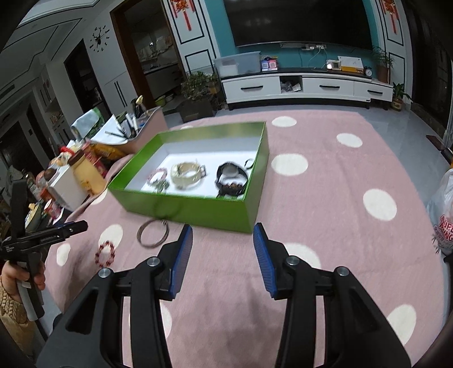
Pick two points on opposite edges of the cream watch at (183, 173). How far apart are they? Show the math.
Real size ~ 6.6 cm
Edge pixels: (171, 180), (201, 165)
Apparent size = sqrt((201 - 171)**2 + (180 - 165)**2) = 34 px
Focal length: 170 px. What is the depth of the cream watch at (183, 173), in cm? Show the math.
Depth = focal length * real size / apparent size = 170 * 6.6 / 34 = 33.0 cm
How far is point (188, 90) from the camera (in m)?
1.813
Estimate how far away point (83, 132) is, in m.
0.508
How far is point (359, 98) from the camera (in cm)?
128.6
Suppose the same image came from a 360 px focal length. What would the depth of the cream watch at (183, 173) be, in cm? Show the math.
Depth = focal length * real size / apparent size = 360 * 6.6 / 34 = 69.9 cm
